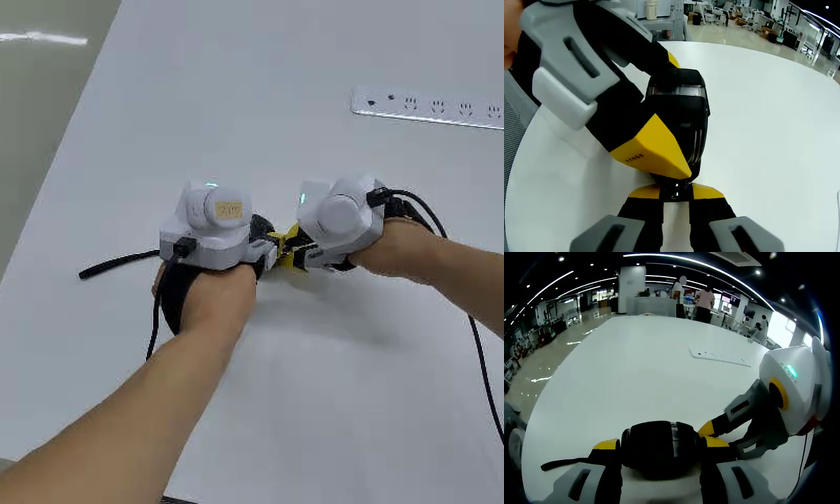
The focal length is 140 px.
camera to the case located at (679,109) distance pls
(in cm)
approx. 8.8 cm
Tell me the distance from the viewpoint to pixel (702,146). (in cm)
approx. 9.9 cm
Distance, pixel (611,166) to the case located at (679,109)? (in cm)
approx. 10.7 cm
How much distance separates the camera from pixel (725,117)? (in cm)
approx. 18.0 cm
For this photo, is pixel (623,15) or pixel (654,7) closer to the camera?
pixel (623,15)
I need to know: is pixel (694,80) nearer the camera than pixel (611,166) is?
yes
